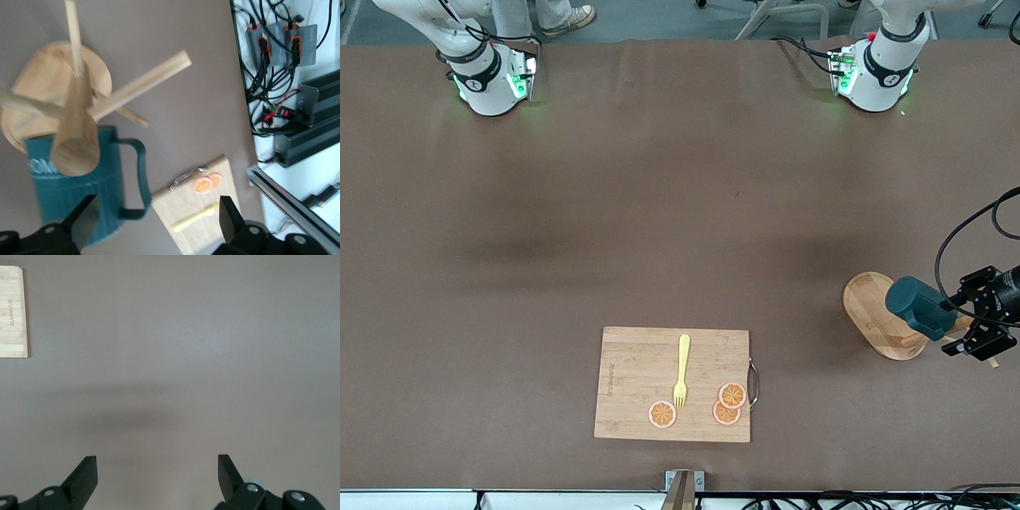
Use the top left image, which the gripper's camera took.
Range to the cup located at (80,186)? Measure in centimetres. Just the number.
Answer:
16
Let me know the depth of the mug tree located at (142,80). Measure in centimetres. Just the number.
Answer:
13
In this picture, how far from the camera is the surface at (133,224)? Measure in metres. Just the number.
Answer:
0.56
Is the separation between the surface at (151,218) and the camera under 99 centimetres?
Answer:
yes
